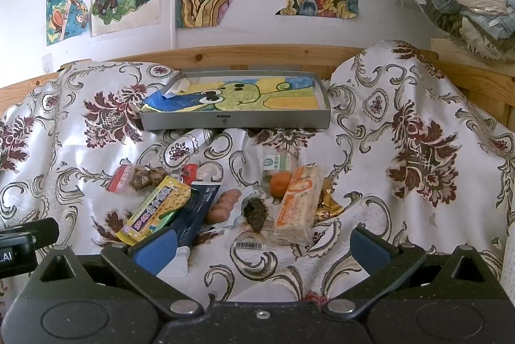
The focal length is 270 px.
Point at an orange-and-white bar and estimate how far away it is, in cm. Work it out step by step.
Pixel: (298, 205)
Opposite edges: (282, 200), (317, 207)
Span in the image = √((317 − 282)² + (207 − 200)²) = 36 px
True span ≈ 4.0 cm
Distance from the camera = focal length × true span / span in the image = 270 × 4.0 / 36 = 30.0 cm
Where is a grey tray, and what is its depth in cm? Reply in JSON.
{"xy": [235, 123], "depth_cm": 45.6}
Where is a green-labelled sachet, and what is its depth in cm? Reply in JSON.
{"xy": [278, 162], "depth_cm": 39.5}
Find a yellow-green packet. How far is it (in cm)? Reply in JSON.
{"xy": [157, 210], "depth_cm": 30.1}
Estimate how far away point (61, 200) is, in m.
0.281
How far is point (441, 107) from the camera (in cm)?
37.1
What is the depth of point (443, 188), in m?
0.258
